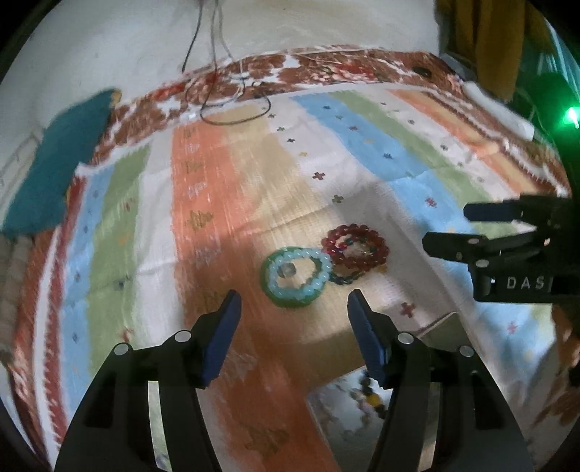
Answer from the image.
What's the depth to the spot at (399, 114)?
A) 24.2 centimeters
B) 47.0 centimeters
B
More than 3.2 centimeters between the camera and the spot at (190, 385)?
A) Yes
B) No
A
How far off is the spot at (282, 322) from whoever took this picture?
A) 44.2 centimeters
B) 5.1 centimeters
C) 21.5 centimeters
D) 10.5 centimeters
C
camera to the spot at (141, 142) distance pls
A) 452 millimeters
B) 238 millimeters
A
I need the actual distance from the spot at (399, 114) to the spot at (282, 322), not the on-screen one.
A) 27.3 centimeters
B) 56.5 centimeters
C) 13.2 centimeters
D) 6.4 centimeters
B
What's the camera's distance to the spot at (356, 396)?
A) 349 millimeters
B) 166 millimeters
B
